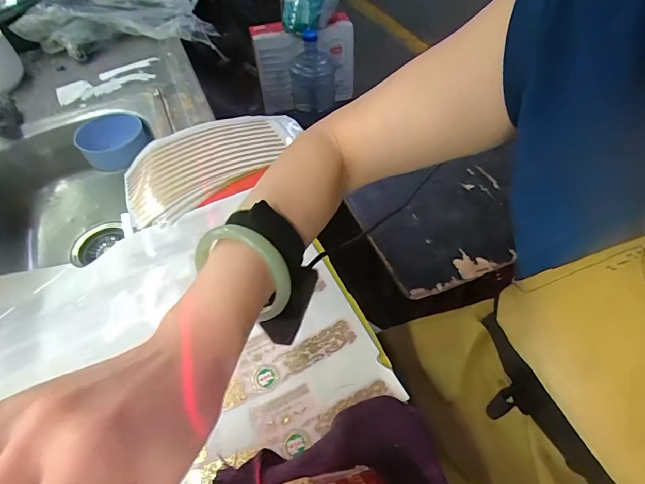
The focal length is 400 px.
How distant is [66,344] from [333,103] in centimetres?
184.9

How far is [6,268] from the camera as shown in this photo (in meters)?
0.656

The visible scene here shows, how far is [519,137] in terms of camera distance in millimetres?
243

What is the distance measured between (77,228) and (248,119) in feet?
1.149

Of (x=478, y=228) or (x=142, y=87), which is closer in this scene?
(x=142, y=87)

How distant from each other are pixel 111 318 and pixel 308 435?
249 millimetres

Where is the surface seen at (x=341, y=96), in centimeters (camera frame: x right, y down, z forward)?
(9.7, -74.9, 204.6)

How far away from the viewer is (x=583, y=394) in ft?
0.742

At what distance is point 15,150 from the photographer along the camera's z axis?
0.647 metres

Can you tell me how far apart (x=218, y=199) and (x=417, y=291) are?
0.526m

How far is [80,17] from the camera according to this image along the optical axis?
806mm

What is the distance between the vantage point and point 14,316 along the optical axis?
0.437 m

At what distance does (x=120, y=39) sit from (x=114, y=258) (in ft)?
2.036

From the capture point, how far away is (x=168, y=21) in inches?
33.42

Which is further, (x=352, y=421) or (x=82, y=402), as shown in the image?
(x=352, y=421)

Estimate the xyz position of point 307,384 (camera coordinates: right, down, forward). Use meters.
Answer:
(-0.014, 0.132, 0.367)

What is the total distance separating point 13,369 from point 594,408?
503mm

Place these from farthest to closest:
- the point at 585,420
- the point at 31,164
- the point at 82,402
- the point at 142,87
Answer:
the point at 142,87 → the point at 31,164 → the point at 585,420 → the point at 82,402

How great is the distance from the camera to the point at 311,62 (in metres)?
1.679

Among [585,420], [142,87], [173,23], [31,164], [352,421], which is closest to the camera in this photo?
[585,420]

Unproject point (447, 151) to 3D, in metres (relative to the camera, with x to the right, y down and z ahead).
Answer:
(0.094, -0.068, 0.299)

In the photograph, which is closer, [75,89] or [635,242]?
[635,242]

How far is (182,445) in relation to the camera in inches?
7.21
